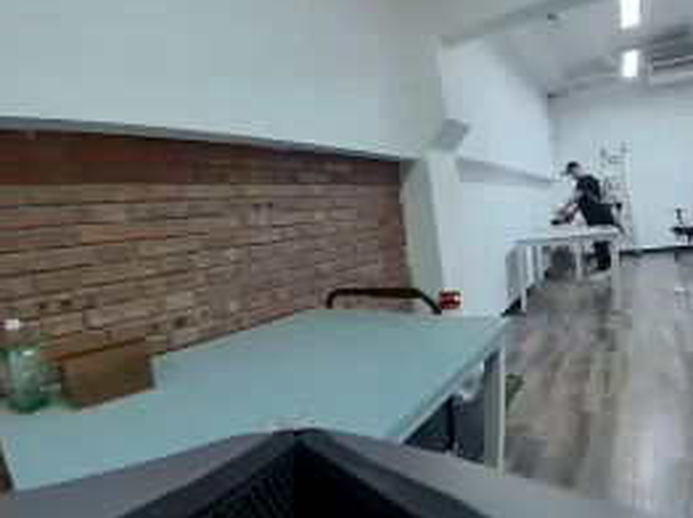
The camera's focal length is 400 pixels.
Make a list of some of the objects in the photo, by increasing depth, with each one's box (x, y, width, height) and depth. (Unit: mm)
1. green plastic bottle: [0, 317, 50, 95]; 720 mm
2. brown cardboard box: [61, 341, 95, 69]; 768 mm
3. white table: [516, 225, 106, 87]; 4182 mm

